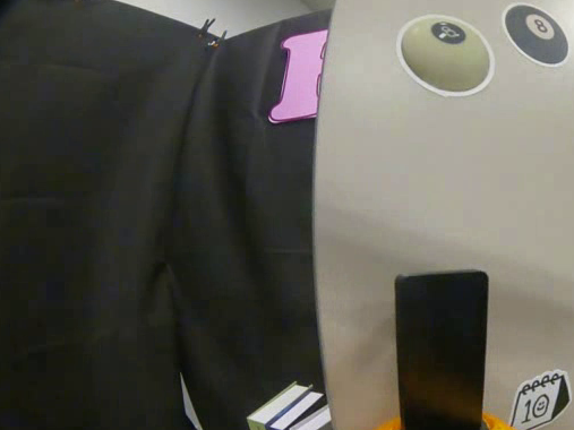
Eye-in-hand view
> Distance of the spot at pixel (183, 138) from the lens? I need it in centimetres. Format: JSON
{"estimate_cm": 109.4}
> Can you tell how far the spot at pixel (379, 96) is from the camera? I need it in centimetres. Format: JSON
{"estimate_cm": 14.8}
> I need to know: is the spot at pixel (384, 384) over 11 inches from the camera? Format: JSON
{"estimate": false}
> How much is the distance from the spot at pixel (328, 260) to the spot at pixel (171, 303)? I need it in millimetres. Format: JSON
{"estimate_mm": 990}
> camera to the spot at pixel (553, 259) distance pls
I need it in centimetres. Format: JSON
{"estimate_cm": 14.5}
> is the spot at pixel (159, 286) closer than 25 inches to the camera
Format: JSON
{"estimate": false}
